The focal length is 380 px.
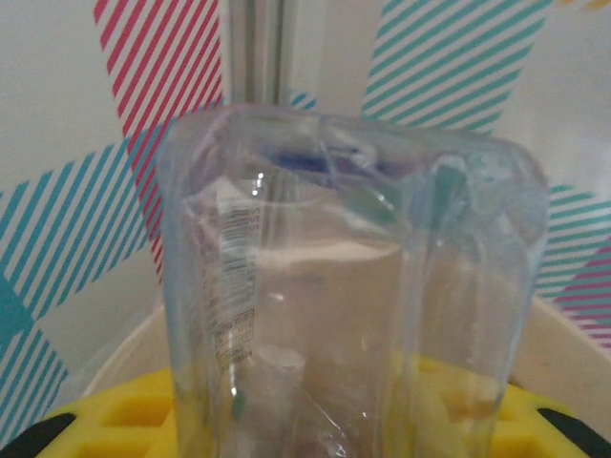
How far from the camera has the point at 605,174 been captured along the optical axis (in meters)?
0.21

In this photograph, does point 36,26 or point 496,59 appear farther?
point 496,59

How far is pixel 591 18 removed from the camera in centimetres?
18.0

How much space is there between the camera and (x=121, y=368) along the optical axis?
163 mm

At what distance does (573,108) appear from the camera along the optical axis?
20.2 cm

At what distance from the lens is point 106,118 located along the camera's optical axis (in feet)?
0.68

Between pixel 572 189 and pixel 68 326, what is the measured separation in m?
0.33

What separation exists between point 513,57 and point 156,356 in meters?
0.25

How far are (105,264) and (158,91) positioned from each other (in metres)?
0.12

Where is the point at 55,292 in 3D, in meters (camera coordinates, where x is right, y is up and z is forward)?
(-0.150, -0.038, 0.228)

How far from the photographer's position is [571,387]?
0.639ft

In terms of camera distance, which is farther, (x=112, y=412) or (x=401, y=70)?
(x=401, y=70)

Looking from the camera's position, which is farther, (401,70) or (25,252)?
(401,70)

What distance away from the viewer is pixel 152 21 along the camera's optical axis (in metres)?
0.20

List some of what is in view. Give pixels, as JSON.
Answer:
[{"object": "clear plastic bottle", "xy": [353, 286]}]

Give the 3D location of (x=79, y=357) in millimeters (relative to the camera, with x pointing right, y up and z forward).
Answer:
(-159, -91, 267)

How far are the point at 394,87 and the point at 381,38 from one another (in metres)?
0.03

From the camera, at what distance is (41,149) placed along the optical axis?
7.25 inches
